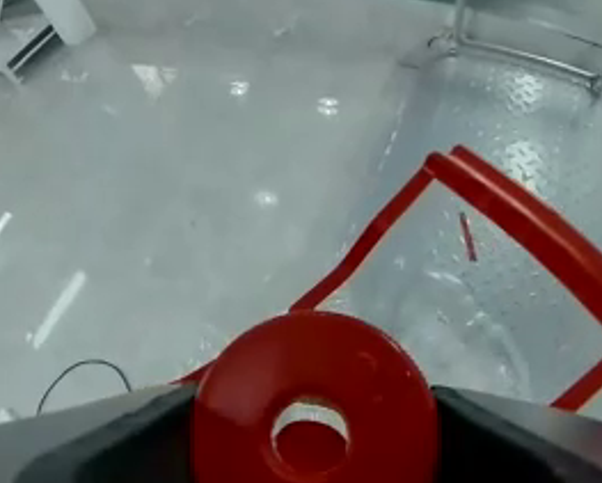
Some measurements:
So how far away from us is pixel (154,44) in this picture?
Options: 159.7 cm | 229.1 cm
159.7 cm
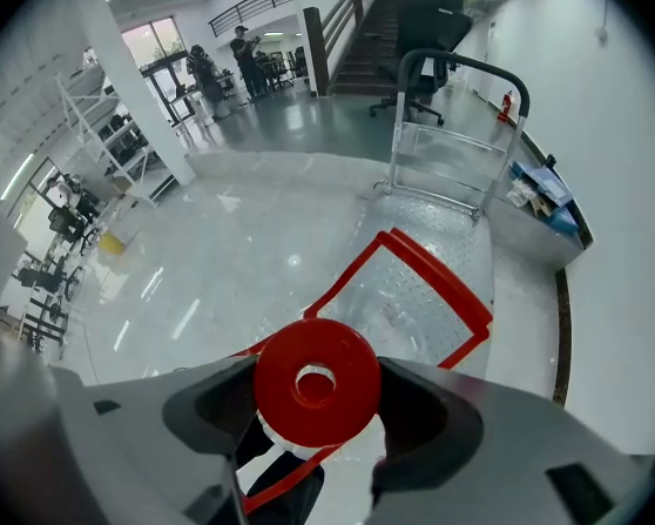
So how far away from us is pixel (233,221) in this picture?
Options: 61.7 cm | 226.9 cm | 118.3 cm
118.3 cm
